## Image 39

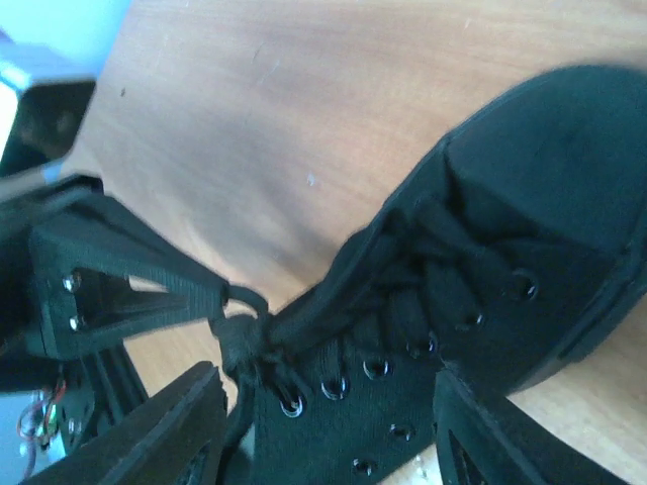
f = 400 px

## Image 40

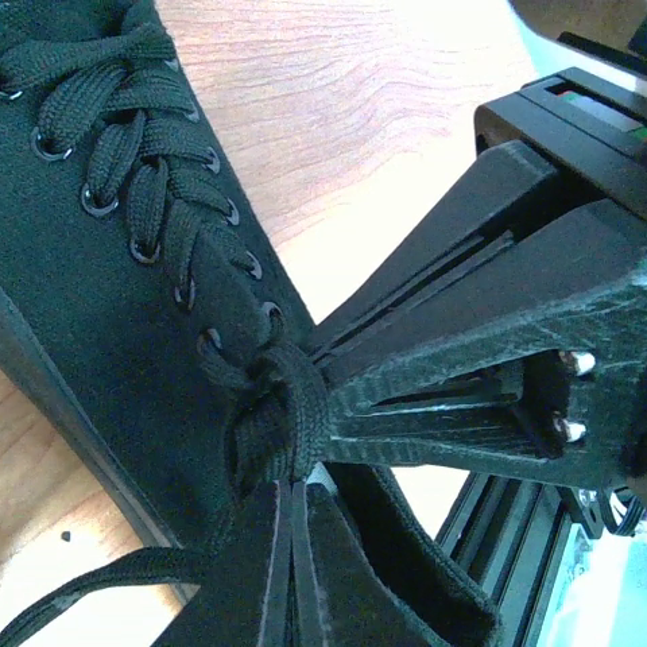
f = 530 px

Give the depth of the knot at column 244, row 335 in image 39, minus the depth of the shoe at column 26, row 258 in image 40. 29 millimeters
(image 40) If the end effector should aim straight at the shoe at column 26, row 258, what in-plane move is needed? Left 62 millimeters, up 35 millimeters
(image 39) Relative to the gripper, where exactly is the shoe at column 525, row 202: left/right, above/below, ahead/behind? Right 57 millimeters, up 32 millimeters, forward 38 millimeters
